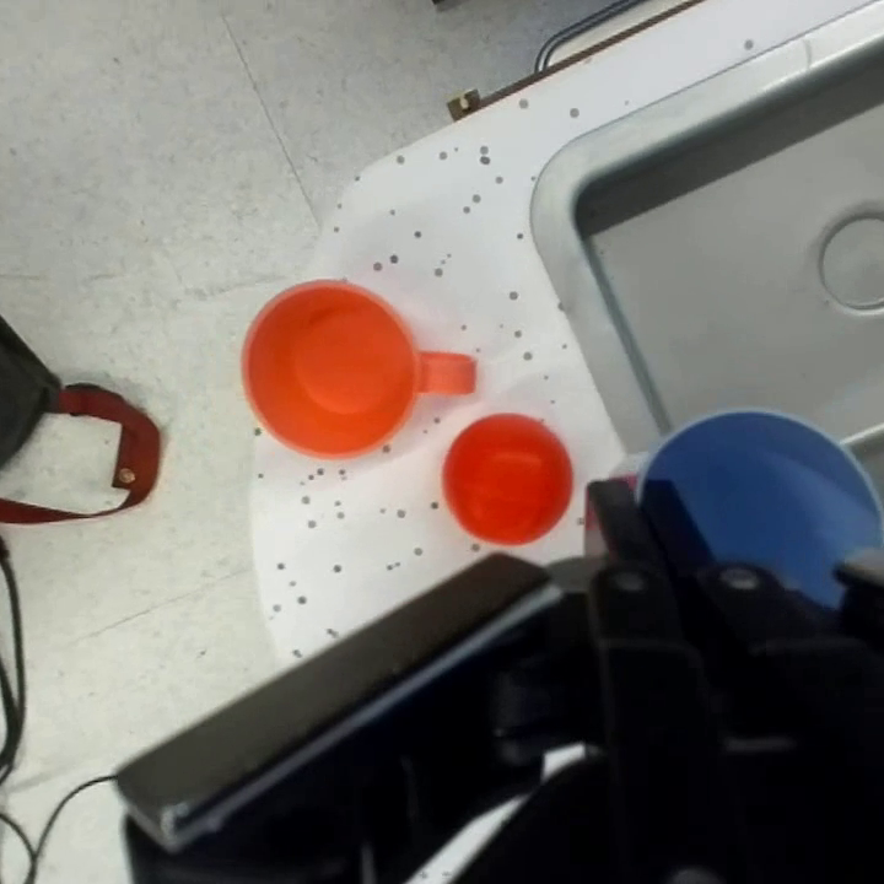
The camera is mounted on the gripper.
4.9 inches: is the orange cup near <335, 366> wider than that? No.
